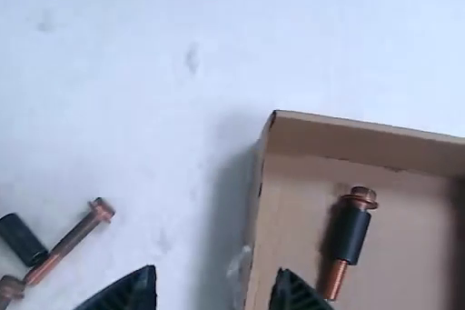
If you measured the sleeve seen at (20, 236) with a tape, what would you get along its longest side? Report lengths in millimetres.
36 millimetres.
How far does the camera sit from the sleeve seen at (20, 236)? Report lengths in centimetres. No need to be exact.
26 centimetres.
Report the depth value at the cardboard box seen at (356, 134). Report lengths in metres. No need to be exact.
0.23 metres.
